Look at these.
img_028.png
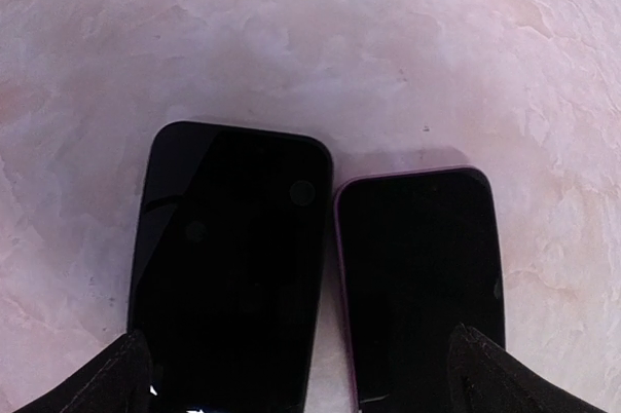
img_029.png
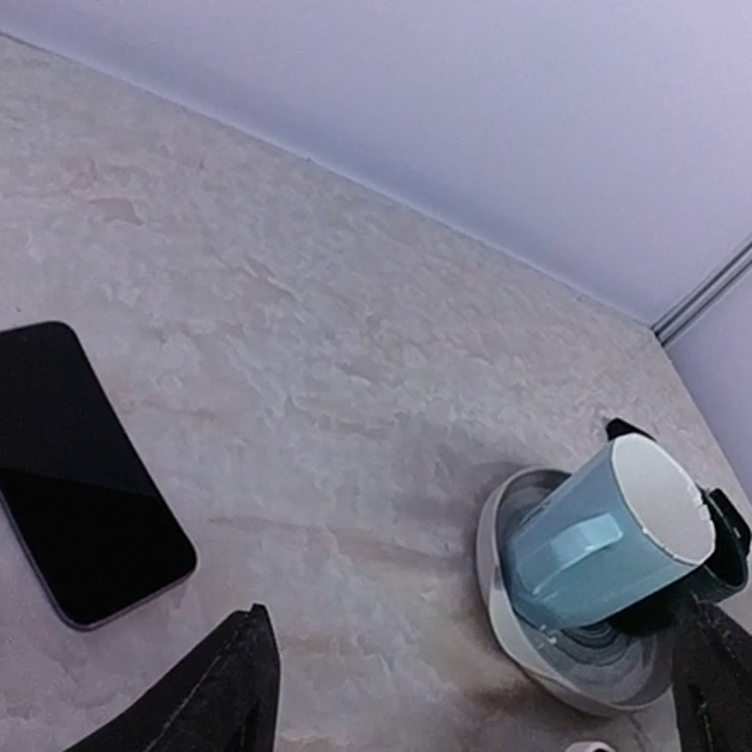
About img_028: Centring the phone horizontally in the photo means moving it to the left.
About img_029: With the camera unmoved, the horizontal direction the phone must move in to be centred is right.
